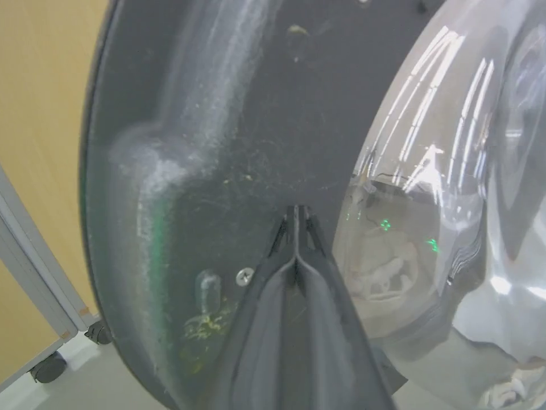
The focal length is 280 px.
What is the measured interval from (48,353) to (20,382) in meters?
0.119

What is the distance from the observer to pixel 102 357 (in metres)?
0.673

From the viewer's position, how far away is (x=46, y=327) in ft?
1.874

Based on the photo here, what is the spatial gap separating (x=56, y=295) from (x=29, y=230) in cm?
14.8

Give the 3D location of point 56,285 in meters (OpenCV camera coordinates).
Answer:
(-0.405, 0.151, 0.550)

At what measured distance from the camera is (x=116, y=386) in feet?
2.005

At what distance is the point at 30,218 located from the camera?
483 mm

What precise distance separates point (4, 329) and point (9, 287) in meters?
0.090

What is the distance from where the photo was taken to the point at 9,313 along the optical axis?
1.689ft

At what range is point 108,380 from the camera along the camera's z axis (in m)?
0.623

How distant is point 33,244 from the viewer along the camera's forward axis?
0.498m

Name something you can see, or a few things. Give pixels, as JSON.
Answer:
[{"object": "clear glass bowl", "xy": [481, 199]}]

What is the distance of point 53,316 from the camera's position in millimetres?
571

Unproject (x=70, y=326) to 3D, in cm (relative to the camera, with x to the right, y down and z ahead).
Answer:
(-41.5, 24.8, 60.2)
